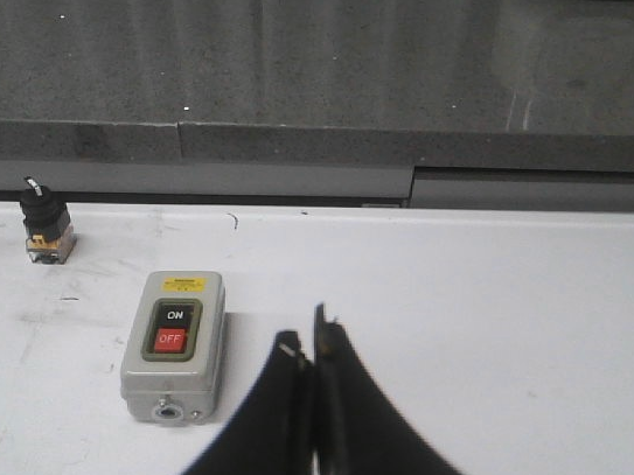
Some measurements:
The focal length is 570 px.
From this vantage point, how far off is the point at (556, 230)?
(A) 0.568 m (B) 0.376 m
(A)
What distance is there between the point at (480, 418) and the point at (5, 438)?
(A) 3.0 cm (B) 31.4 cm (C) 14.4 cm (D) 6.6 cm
(B)
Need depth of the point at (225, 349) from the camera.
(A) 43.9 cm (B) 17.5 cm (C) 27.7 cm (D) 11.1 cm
(A)
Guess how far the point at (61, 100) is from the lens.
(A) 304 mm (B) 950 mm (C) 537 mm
(C)
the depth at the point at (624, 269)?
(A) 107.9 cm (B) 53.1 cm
(B)
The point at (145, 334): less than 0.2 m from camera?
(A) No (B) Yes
(A)
